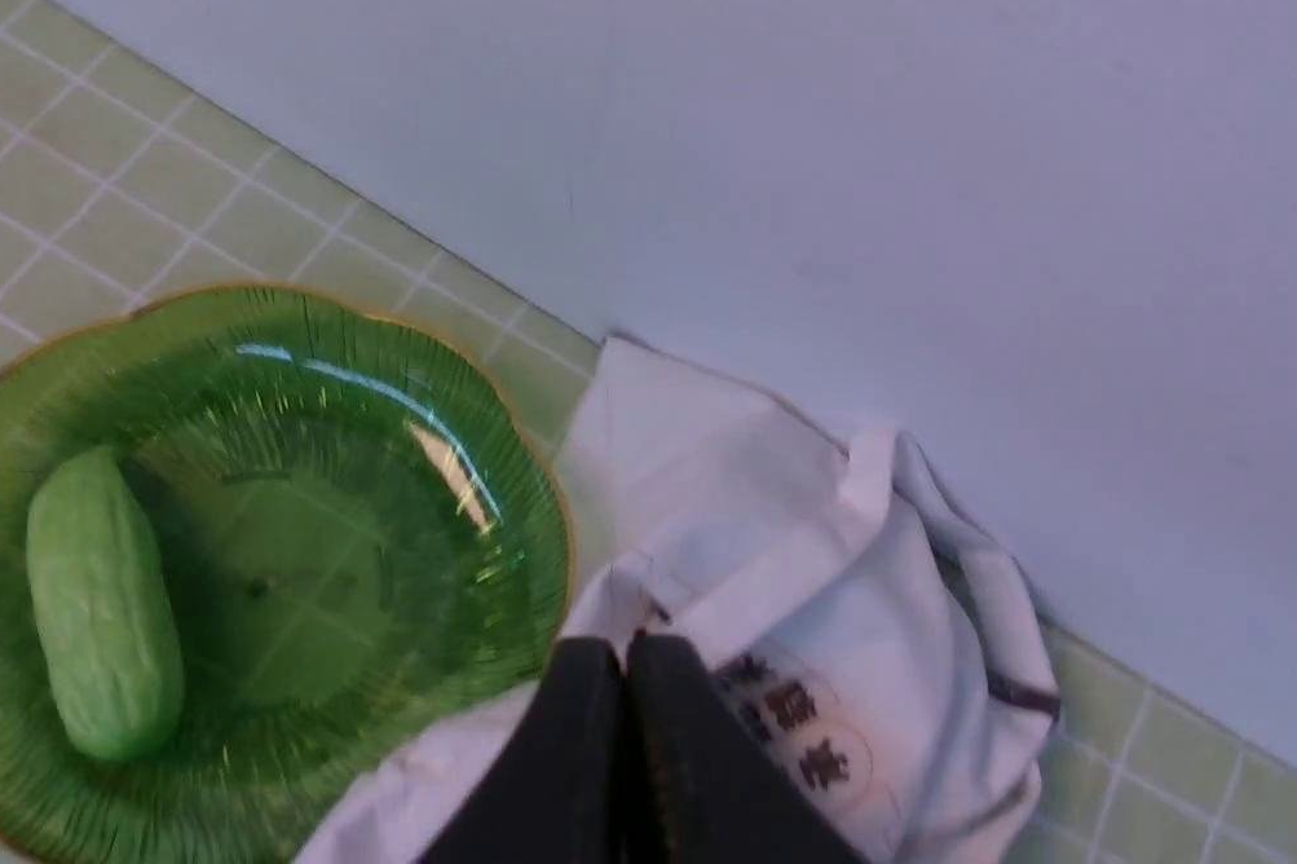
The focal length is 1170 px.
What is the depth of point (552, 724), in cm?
9.5
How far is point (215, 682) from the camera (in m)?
0.463
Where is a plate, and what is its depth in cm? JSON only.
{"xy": [342, 480], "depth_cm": 50.5}
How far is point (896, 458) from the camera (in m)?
0.480
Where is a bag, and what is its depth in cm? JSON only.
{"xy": [750, 536], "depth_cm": 44.8}
